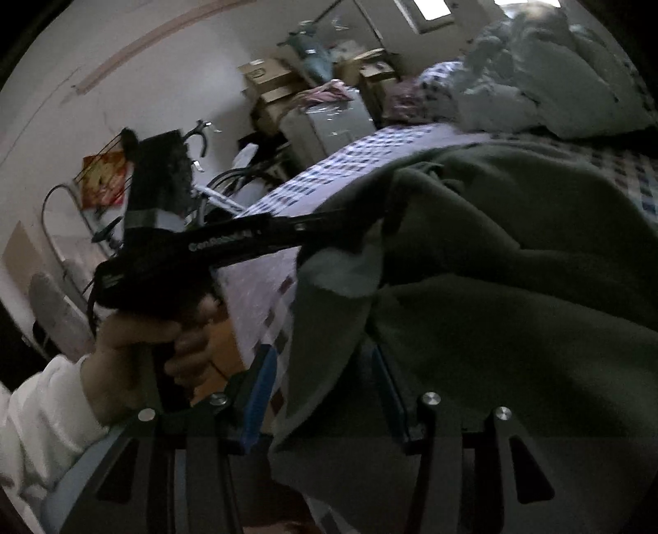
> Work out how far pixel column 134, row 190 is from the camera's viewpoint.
Pixel column 134, row 190 is at a depth of 12.1 cm.
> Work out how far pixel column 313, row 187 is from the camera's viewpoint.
Pixel column 313, row 187 is at a depth of 55.7 cm.
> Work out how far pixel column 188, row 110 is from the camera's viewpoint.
Pixel column 188, row 110 is at a depth of 134.4 cm.
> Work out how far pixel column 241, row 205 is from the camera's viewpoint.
Pixel column 241, row 205 is at a depth of 140.4 cm.
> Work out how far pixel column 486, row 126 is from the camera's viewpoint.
Pixel column 486, row 126 is at a depth of 41.1 cm.
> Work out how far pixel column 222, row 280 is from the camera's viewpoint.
Pixel column 222, row 280 is at a depth of 53.0 cm.
